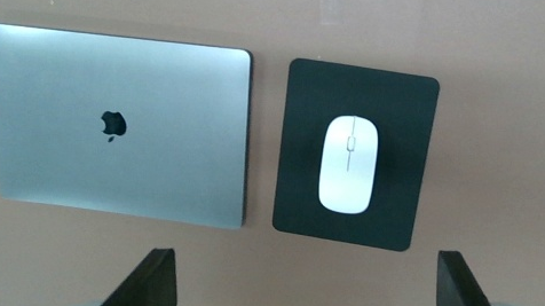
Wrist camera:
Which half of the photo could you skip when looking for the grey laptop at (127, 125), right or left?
right
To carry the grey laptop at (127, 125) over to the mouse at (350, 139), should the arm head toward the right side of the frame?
yes
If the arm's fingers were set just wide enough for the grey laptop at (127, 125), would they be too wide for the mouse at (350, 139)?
yes
